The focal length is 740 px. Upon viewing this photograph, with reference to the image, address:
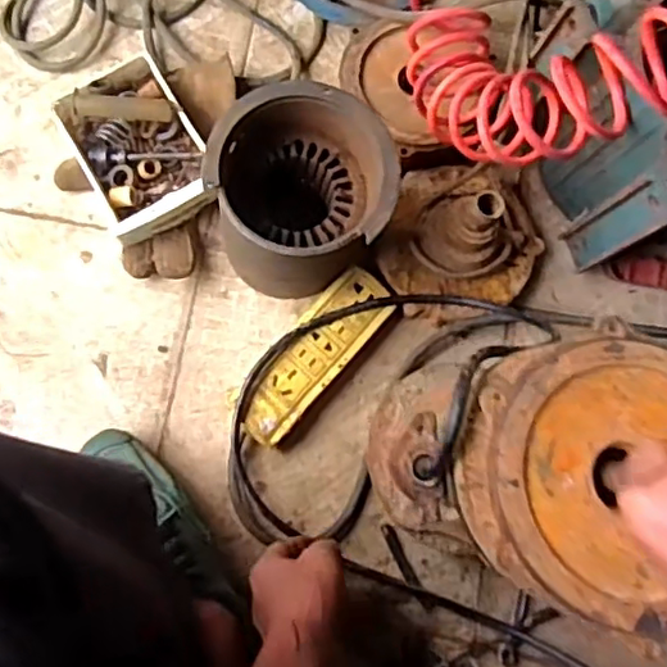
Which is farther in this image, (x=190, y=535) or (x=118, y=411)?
(x=118, y=411)

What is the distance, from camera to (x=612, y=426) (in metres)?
0.43

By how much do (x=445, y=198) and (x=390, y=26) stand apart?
184mm

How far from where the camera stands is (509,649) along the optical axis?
70.8cm

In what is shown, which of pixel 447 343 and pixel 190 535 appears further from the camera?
pixel 447 343

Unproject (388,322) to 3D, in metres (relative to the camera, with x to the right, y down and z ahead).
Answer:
(0.050, -0.013, 0.735)

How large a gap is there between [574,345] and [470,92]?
0.963 ft

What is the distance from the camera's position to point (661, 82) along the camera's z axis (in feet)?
1.92

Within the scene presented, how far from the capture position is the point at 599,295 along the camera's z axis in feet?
2.52

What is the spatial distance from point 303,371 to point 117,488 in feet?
0.78

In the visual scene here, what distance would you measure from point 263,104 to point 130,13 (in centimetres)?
32.8

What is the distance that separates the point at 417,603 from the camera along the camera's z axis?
0.71 metres

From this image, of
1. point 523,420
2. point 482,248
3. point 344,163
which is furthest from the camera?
point 482,248

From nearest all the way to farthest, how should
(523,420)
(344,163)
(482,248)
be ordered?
(523,420), (344,163), (482,248)

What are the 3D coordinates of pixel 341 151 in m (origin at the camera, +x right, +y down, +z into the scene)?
(0.007, -0.157, 0.626)

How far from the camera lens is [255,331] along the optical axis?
0.73 m

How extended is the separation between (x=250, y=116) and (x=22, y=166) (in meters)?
0.32

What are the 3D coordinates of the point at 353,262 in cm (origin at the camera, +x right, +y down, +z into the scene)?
(1.8, -7.2, 73.0)

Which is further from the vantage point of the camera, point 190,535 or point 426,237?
point 426,237

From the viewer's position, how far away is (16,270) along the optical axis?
72.0cm

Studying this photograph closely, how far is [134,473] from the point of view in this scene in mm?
547

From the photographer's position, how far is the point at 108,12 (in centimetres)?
76.7

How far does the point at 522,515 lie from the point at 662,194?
0.30 meters
